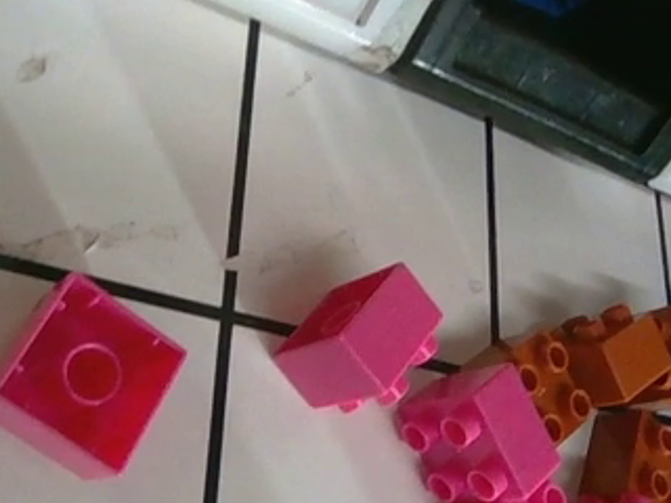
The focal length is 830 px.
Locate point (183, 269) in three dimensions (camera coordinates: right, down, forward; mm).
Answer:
(-40, 5, 215)

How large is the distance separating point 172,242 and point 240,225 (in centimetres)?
2.2

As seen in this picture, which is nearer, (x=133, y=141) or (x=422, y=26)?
(x=133, y=141)

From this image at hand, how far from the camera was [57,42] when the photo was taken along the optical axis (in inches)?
8.31

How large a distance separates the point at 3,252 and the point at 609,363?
0.179 m

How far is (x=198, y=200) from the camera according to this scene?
0.224 meters

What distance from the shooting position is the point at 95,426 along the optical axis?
0.168 meters

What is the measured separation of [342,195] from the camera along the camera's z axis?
0.838ft

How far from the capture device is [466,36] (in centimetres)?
24.5

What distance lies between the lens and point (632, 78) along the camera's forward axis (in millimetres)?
314

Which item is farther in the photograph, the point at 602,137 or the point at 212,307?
the point at 602,137

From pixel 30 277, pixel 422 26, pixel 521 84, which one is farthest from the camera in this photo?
pixel 521 84

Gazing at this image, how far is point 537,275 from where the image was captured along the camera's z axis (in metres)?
0.300

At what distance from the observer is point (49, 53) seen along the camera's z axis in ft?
0.686

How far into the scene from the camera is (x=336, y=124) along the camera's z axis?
10.33 inches

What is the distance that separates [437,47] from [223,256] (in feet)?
0.287

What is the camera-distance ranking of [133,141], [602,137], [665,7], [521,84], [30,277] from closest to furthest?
1. [30,277]
2. [133,141]
3. [521,84]
4. [602,137]
5. [665,7]

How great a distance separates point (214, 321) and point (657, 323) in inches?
5.91

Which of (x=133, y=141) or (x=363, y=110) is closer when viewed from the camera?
(x=133, y=141)

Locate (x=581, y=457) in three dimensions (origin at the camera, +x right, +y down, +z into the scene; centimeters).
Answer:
(8.3, 7.0, 28.6)

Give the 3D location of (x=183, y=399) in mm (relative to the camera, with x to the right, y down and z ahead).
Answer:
(-38, 37, 205)

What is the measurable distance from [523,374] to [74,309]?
0.137 metres

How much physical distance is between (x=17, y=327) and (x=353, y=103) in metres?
0.132
